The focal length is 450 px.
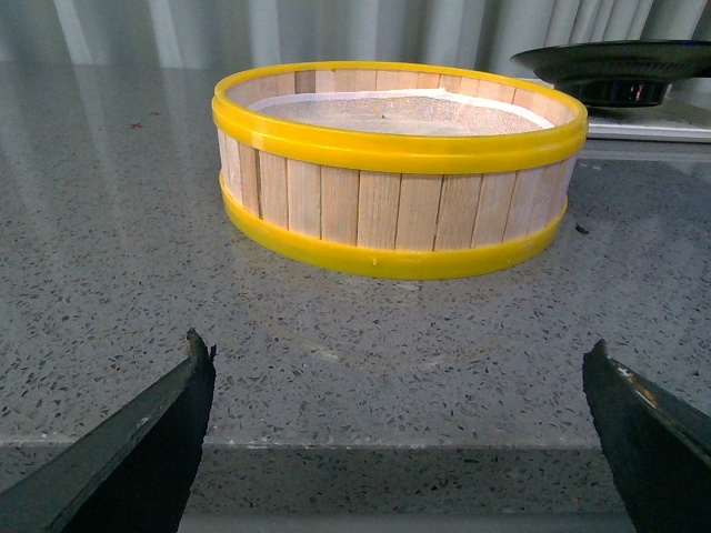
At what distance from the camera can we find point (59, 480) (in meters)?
0.062

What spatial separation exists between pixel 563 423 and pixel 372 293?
93 millimetres

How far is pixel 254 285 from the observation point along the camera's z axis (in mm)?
203

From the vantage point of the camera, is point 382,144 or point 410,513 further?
point 382,144

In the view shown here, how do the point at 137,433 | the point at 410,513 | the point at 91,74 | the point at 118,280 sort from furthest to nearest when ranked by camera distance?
the point at 91,74 → the point at 118,280 → the point at 410,513 → the point at 137,433

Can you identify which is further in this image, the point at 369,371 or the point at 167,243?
the point at 167,243

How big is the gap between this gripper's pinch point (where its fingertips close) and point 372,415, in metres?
0.050

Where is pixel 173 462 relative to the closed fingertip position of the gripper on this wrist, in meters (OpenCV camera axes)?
(-0.042, 0.014, -0.021)

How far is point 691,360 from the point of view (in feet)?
0.567

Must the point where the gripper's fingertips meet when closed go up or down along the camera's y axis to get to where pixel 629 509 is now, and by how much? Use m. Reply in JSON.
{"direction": "down", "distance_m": 0.025}

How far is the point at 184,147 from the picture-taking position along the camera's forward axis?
0.372 meters

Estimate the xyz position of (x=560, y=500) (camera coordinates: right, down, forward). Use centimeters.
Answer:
(6.8, 7.5, 14.5)

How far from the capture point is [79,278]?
0.663 feet

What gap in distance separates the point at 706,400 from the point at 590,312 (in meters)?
0.053

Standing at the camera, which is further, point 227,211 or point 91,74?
point 91,74

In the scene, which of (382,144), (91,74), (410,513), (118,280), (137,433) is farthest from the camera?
(91,74)

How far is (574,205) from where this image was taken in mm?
300

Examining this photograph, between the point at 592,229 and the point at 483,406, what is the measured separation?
0.173m

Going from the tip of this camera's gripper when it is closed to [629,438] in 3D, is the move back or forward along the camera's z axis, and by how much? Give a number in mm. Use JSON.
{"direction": "back", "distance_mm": 17}

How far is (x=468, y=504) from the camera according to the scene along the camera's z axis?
0.145 metres

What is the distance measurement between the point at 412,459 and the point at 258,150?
0.147 meters

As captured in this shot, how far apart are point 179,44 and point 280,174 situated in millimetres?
621

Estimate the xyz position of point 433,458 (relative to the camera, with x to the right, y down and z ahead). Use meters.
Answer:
(0.024, 0.057, 0.137)

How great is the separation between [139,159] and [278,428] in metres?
0.285

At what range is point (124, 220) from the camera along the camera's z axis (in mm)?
254

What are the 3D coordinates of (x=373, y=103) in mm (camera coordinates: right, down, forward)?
(16, -140, 366)

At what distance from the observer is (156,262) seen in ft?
0.712
